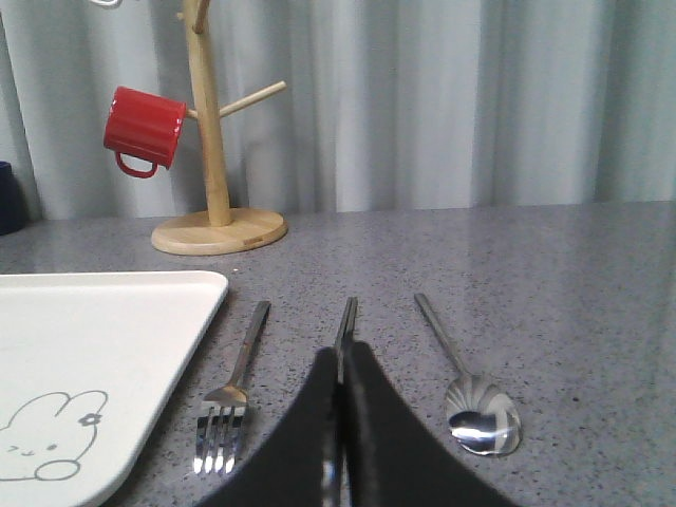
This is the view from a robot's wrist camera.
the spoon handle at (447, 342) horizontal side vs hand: right
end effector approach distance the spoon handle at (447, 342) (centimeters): 20.0
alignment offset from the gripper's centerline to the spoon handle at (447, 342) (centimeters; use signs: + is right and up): (7.0, -11.2)
